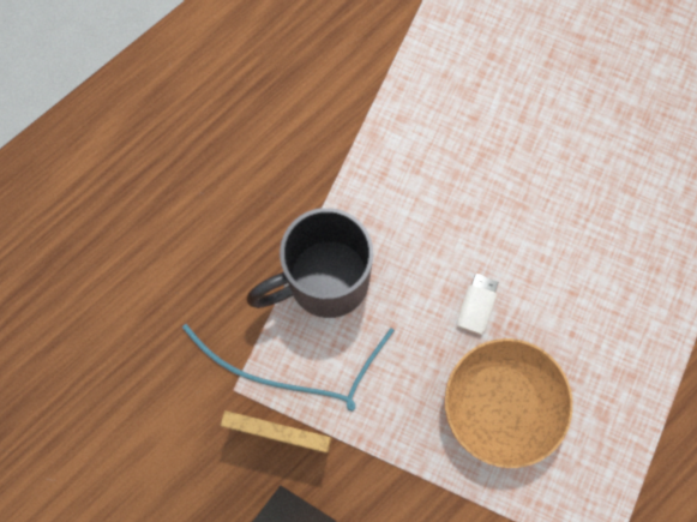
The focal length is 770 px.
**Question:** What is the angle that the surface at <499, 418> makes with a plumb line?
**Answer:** 90°

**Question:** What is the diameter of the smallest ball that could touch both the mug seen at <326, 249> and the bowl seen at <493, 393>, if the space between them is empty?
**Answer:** 97 millimetres

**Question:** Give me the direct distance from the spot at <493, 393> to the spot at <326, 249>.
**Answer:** 193 millimetres

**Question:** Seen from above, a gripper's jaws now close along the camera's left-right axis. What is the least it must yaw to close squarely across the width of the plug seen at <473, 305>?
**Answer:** 20°

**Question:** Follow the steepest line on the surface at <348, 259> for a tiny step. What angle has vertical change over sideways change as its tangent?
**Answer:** 0°

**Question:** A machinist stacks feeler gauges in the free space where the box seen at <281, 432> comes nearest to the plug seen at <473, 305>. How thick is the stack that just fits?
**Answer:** 145 millimetres

